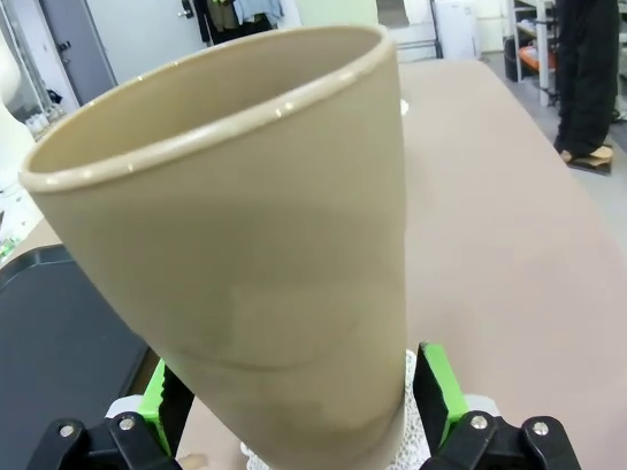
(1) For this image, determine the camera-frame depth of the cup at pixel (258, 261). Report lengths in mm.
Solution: 65 mm
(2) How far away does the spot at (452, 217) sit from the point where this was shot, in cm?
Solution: 28.0 cm
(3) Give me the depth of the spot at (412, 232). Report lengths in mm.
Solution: 277 mm
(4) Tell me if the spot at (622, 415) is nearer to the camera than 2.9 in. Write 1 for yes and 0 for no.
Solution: 0
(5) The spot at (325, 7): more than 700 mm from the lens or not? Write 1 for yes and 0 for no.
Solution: 0
